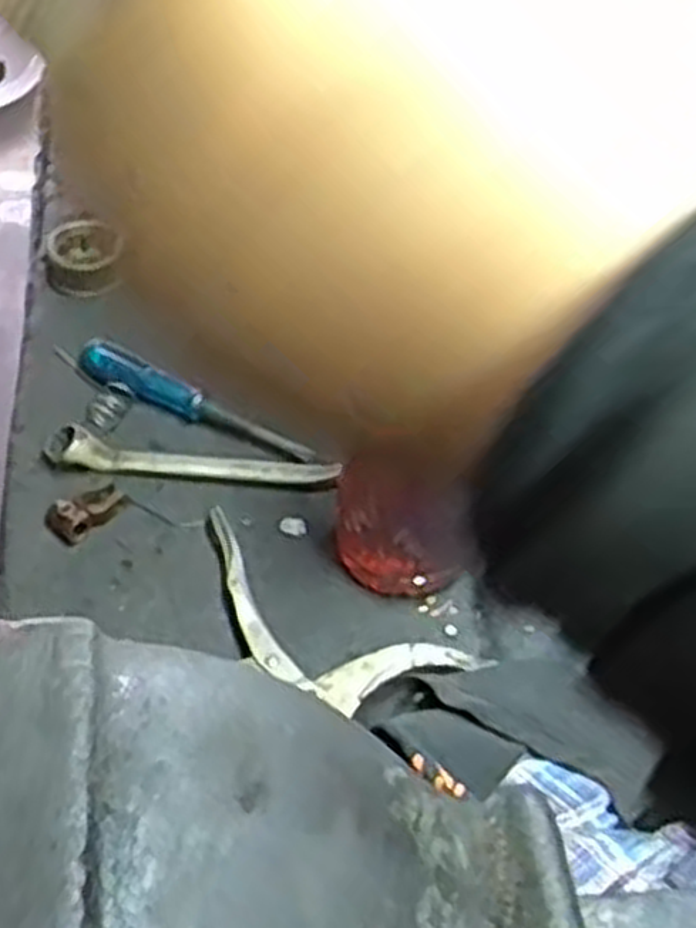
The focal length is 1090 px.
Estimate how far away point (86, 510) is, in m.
0.690
